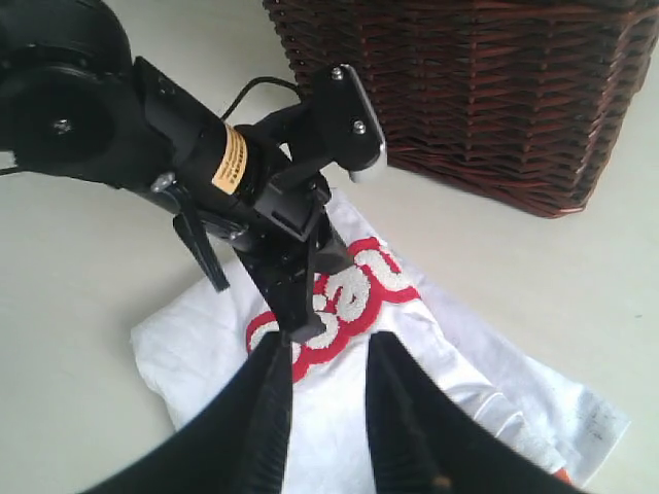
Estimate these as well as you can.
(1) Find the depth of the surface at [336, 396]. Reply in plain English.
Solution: Roughly 0.403 m from the viewpoint.
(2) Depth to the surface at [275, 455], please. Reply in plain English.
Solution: It's about 0.091 m away.
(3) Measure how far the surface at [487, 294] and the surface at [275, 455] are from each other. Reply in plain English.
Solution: The distance is about 0.360 m.
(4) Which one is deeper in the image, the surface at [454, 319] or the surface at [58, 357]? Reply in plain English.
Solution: The surface at [58, 357] is farther.
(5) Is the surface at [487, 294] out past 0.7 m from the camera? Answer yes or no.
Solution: No.
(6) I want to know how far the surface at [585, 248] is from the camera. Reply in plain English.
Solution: About 0.426 m from the camera.
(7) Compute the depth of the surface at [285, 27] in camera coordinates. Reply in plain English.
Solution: Close to 0.429 m.
